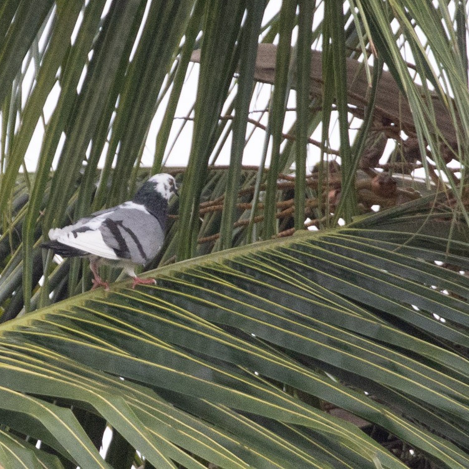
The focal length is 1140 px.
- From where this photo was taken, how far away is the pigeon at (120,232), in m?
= 2.26
